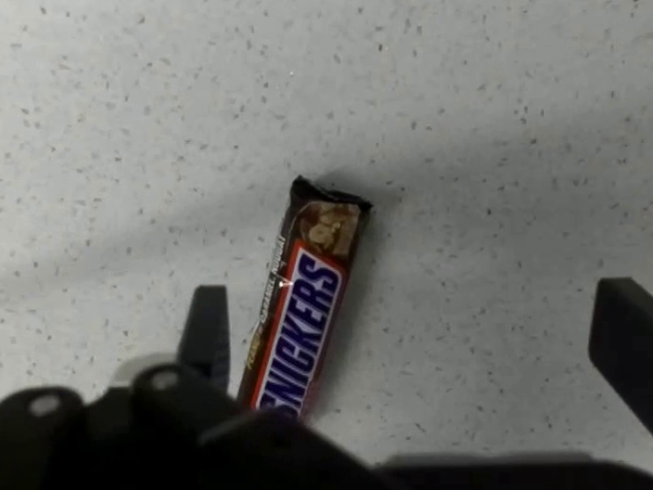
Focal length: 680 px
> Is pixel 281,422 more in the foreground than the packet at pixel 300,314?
yes
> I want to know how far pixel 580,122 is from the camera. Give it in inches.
approx. 11.4in
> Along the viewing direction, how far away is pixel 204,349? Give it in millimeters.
approx. 127mm
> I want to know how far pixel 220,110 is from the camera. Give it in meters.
approx. 0.267m
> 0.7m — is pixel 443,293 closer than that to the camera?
yes
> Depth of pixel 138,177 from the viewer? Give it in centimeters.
approx. 27.0cm
